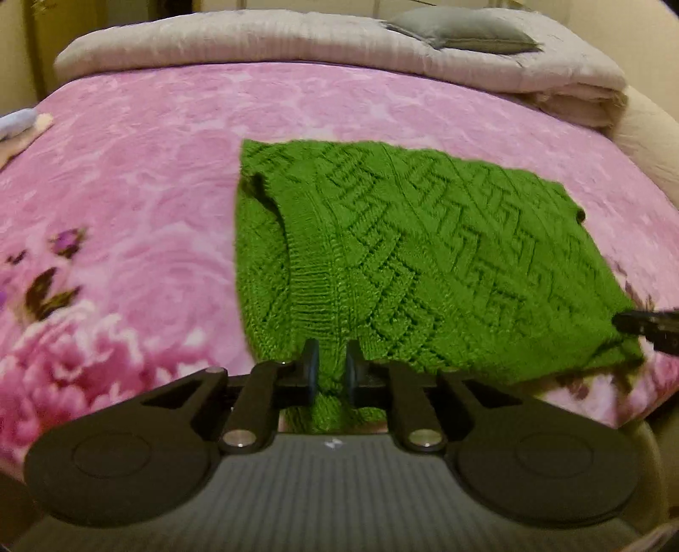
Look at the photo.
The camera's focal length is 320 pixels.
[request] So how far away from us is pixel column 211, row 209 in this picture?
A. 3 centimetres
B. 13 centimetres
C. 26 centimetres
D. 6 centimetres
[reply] C. 26 centimetres
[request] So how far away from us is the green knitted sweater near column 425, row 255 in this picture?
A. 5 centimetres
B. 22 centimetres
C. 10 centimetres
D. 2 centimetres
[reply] B. 22 centimetres
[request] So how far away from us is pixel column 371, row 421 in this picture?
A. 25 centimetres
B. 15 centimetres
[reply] B. 15 centimetres
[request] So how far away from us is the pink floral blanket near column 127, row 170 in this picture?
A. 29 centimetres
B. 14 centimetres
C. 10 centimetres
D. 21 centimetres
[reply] A. 29 centimetres
